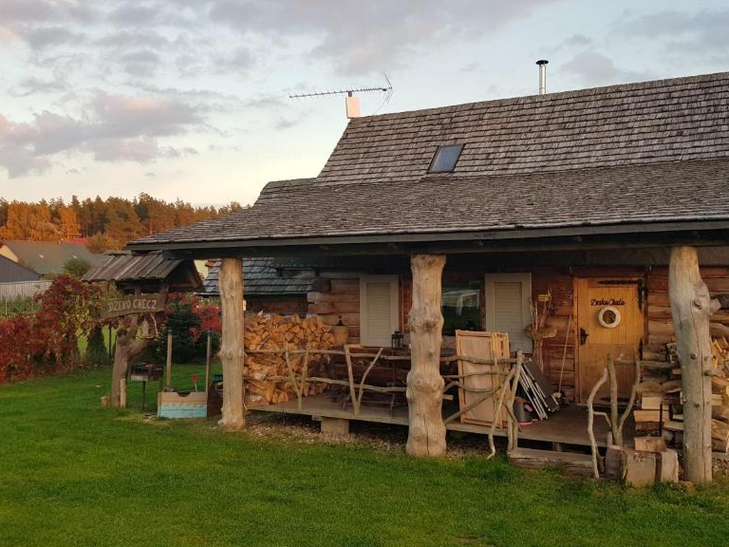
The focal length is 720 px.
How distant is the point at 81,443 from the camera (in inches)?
419

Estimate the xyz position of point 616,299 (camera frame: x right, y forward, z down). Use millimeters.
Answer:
(3902, 10907, 404)

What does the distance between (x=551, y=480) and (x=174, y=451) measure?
513 cm

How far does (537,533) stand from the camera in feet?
21.4

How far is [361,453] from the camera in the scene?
964cm

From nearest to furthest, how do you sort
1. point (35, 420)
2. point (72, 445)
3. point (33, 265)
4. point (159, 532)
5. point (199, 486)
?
point (159, 532) → point (199, 486) → point (72, 445) → point (35, 420) → point (33, 265)

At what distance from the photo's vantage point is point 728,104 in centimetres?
1143

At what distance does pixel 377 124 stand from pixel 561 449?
8644 millimetres

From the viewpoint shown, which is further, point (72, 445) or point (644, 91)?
point (644, 91)

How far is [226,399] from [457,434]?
367 centimetres

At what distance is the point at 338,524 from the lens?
6.96 meters

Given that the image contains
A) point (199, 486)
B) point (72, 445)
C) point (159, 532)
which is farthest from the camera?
point (72, 445)

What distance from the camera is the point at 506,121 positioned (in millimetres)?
13679

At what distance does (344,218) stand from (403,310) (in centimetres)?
269

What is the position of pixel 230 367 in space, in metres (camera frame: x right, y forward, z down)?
(-2.08, 11.34, 1.46)

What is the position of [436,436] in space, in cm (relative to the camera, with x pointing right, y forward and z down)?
(95, 941, 214)

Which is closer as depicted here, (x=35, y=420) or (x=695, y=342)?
(x=695, y=342)

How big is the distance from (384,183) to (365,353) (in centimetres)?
377

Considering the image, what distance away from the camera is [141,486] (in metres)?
8.44

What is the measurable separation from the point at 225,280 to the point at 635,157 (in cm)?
684

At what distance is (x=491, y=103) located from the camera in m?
14.3

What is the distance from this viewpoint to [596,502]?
7.28m

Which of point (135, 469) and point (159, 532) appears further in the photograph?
point (135, 469)
